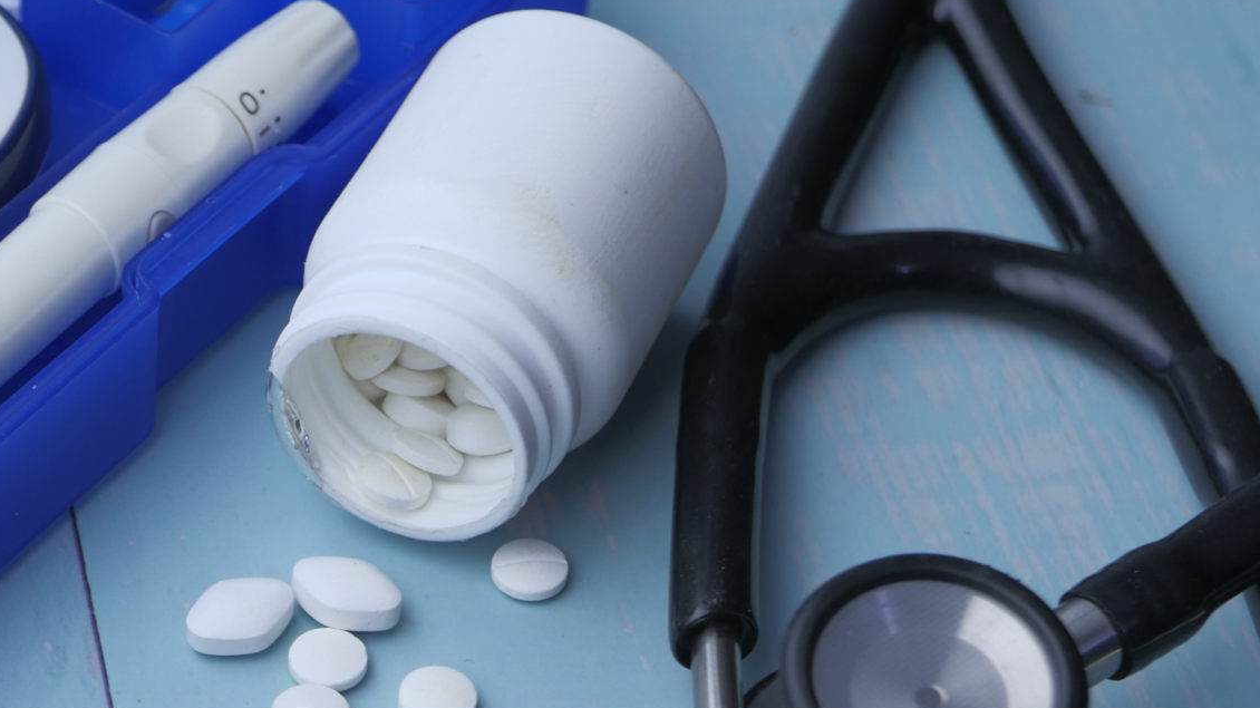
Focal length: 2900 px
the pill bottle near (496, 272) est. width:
4.6 centimetres
